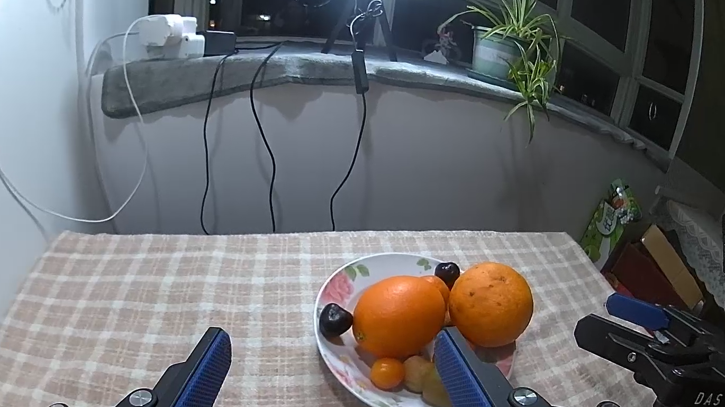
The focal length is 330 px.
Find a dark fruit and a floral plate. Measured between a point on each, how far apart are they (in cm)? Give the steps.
Dark fruit: pixel (334, 319), depth ≈ 23.5 cm
Floral plate: pixel (343, 288), depth ≈ 29.1 cm
Offset across the image ≈ 1.8 cm
Depth offset = 29.1 − 23.5 = 5.6 cm
Straight-line distance = √(offset across the image² + depth offset²) = √(1.8² + 5.6²) = 5.9 cm
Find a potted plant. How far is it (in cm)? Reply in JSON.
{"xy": [511, 49], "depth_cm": 47.1}
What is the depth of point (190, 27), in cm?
38.3
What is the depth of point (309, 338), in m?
0.275
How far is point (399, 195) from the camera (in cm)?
59.4
